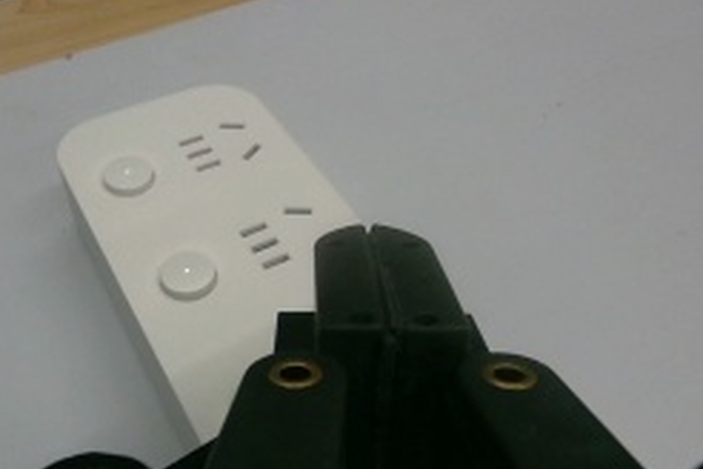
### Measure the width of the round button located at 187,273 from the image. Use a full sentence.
The round button located at 187,273 measures 1.5 cm across.

